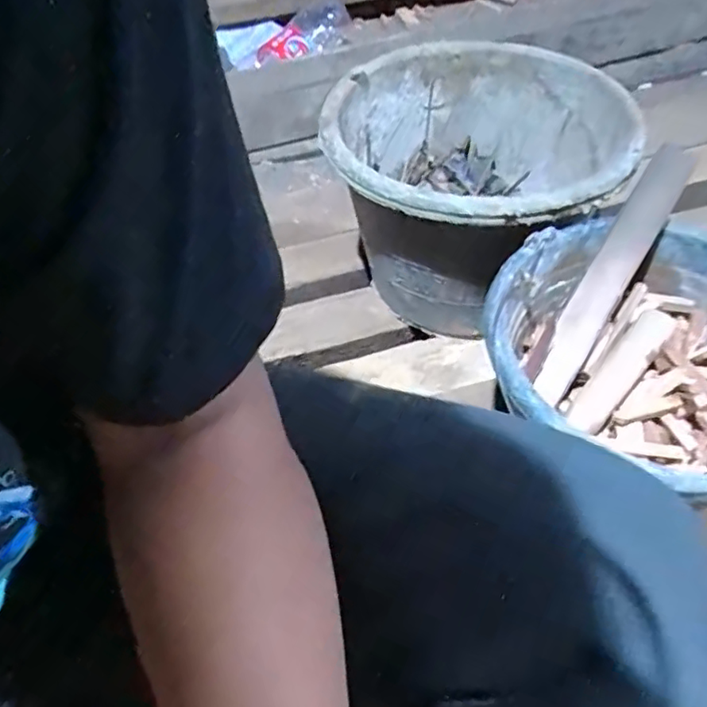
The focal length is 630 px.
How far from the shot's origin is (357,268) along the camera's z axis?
0.740m

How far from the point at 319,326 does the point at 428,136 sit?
10.28 inches

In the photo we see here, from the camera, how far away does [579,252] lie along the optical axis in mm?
513

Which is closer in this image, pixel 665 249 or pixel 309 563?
pixel 309 563

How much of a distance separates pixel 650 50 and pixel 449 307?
3.114ft

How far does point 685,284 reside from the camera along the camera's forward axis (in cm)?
51.0

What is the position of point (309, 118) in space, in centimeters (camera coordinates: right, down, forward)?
(-7.5, -40.2, 107.5)

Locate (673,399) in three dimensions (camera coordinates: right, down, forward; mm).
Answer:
(236, 34, 463)

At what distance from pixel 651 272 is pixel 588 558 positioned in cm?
36.7

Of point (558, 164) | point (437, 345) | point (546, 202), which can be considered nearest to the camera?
point (546, 202)

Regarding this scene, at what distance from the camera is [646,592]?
214 millimetres

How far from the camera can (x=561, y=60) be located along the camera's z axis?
606mm

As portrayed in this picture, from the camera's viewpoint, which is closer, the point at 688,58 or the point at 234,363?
the point at 234,363

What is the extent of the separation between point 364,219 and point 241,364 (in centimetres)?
37.1

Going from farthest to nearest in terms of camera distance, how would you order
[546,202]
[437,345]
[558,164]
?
[558,164] → [437,345] → [546,202]

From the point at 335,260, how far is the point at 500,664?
57.2cm

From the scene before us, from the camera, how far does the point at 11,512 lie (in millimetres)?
254

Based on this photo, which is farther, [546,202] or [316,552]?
[546,202]

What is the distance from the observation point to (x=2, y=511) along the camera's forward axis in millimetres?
247

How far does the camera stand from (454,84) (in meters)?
0.722

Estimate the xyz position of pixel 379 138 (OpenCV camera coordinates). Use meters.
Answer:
(0.028, -0.233, 0.683)

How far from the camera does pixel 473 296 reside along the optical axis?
579 millimetres

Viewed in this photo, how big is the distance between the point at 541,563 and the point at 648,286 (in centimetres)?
36.6
